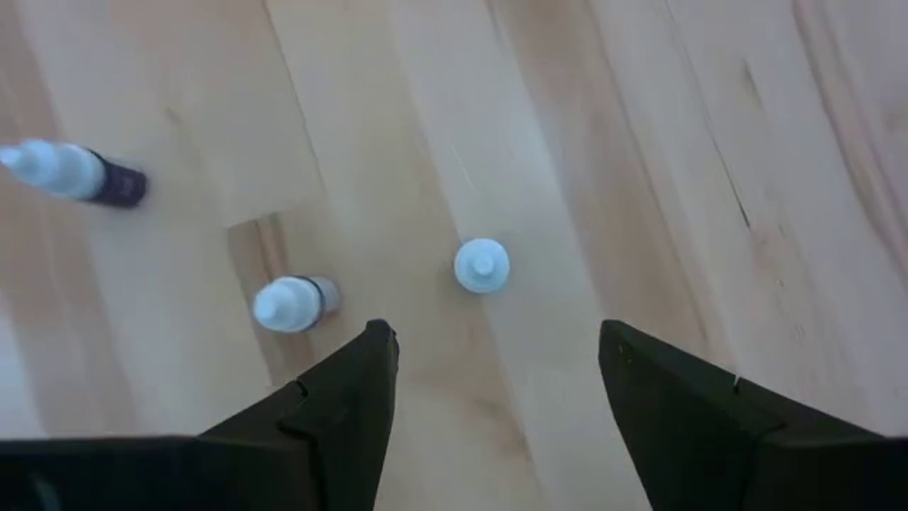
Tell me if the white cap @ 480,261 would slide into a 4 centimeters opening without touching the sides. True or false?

true

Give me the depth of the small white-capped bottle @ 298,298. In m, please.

about 0.144 meters

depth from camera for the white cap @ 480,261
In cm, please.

about 14.8 centimeters

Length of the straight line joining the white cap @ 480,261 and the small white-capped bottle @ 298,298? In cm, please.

about 5.8 centimeters

